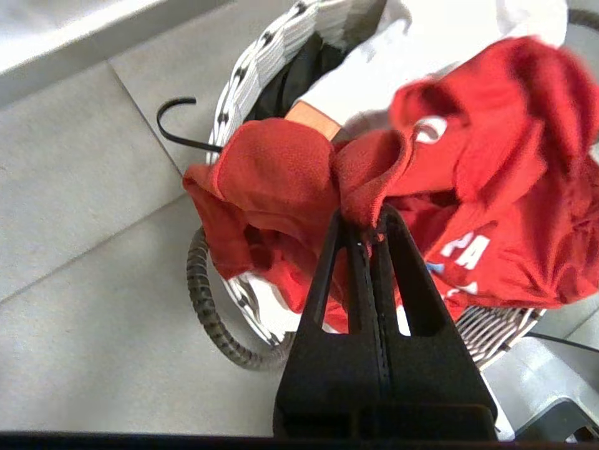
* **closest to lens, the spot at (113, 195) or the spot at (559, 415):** The spot at (559, 415)
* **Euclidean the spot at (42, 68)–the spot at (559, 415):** 79.6 cm
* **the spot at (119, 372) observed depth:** 62.4 cm
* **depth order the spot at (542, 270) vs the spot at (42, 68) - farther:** The spot at (42, 68)
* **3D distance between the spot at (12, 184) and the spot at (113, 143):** 14.9 cm
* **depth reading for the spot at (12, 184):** 62.4 cm
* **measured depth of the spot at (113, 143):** 65.3 cm
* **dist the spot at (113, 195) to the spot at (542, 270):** 58.7 cm
